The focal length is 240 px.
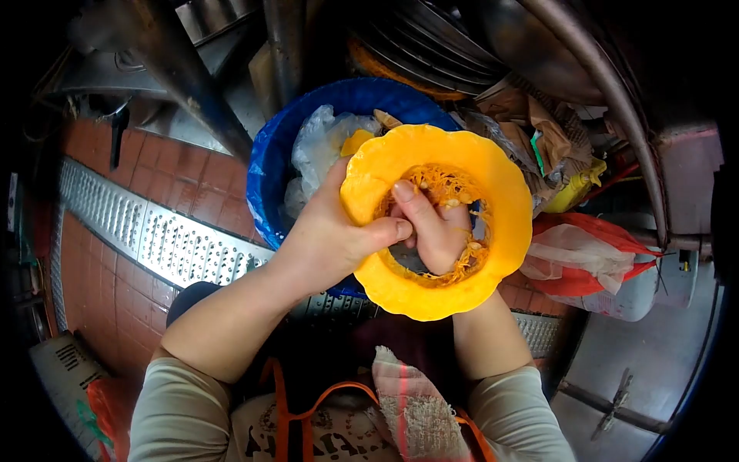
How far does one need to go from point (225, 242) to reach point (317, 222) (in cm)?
52.5

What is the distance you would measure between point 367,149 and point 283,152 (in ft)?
0.555

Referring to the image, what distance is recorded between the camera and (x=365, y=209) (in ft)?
0.602

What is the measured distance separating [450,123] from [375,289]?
0.864 ft

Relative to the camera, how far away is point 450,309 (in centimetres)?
17.7

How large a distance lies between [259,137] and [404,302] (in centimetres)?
25.2

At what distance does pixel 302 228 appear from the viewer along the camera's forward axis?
171 millimetres

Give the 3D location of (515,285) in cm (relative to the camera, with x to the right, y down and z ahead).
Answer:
(54.7, 22.7, 74.1)

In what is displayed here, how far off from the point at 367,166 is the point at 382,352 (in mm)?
188

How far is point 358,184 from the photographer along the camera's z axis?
0.180 meters

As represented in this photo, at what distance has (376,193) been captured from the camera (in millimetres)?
180

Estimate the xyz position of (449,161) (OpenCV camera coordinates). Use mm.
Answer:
(58, -45, 161)

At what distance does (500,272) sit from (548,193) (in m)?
0.315

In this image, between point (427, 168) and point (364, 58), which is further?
point (364, 58)

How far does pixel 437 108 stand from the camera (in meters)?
0.309

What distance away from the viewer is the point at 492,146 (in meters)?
0.147

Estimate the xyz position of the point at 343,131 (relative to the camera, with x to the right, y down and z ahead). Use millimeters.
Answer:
(-36, -133, 323)

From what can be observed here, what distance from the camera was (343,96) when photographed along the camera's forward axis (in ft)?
1.031

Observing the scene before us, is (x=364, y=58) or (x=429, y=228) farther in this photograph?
(x=364, y=58)

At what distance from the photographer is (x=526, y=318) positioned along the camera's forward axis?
777 mm
